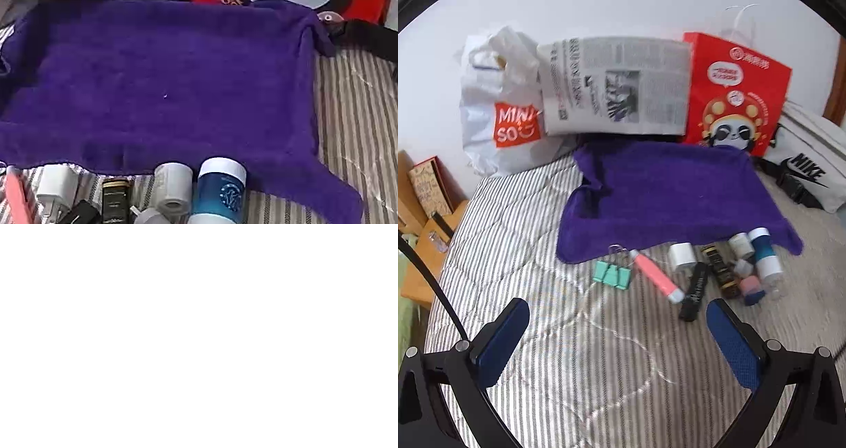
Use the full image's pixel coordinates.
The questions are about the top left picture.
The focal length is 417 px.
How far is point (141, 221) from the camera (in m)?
0.285
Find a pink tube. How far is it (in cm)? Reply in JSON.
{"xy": [21, 208], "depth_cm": 29.4}
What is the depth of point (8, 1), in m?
0.454
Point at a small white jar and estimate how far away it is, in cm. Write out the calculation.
Position in the image: (173, 187)
Opposite edges: (151, 188), (191, 196)
Size in the image = sqrt((191 - 151)**2 + (196 - 188)**2) = 41 px
True size ~ 3.1 cm
Distance = focal length * true size / size in the image = 417 * 3.1 / 41 = 31.5 cm
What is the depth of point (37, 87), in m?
0.393
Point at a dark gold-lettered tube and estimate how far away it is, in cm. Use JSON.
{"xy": [116, 221], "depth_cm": 29.5}
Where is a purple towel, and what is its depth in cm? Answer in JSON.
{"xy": [152, 87], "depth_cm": 39.8}
